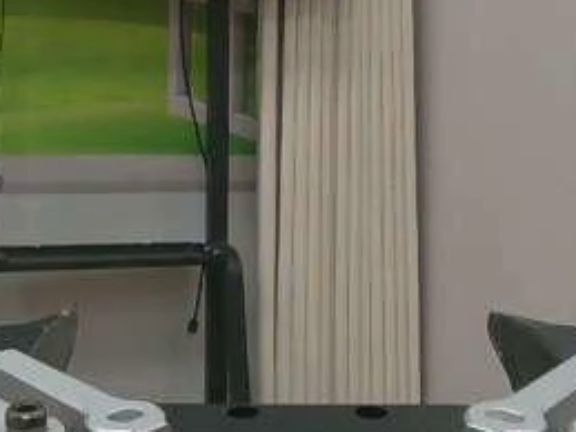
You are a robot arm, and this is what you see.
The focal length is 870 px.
Please verify whether the lens is less than 0.8 m from the spot at column 523, row 145. Return a boolean. -> False
Identify the one closer to the camera: the spot at column 421, row 112 or the spot at column 537, row 123. Reply in plain English. -> The spot at column 537, row 123, by the look of it.
What depth would a depth sensor at the camera report for the spot at column 339, row 237? Tell me briefly. -> Somewhere near 1.93 m.
Between the spot at column 550, row 221 and the spot at column 339, row 237, how far is it? Tell me briefly. -> Roughly 0.49 m in a straight line.
What depth does the camera see the spot at column 63, row 134 at? Answer in a sentence. -> That's 1.86 m.
So how far away from us is the spot at column 254, row 357 in this picture? Answer in a sentence. -> It's roughly 1.93 m from the lens.
distance camera the spot at column 550, row 221
Answer in a sentence. -> That's 1.59 m.
